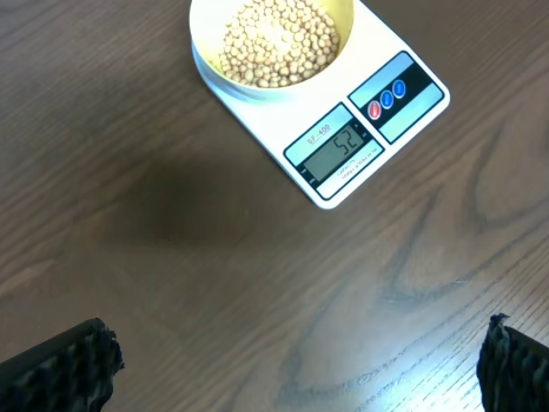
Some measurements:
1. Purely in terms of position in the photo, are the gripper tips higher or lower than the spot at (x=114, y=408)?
higher
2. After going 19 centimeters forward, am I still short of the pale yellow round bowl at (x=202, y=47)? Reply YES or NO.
YES
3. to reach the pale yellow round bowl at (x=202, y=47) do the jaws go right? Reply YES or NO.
NO
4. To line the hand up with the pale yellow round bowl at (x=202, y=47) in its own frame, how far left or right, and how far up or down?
left 7.9 centimeters, up 5.7 centimeters
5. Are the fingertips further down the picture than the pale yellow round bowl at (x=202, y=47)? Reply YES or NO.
YES
